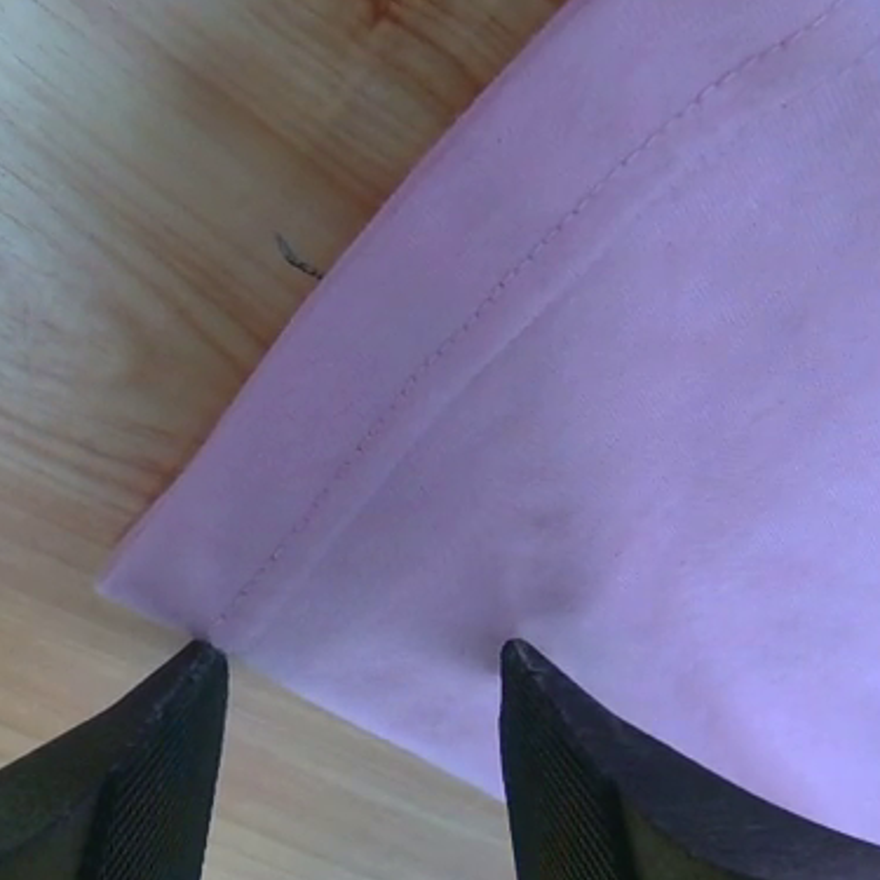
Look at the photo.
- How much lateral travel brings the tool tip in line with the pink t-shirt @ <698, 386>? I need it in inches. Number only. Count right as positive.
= 1.9
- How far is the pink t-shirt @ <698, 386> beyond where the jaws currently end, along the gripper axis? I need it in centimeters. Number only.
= 2.1
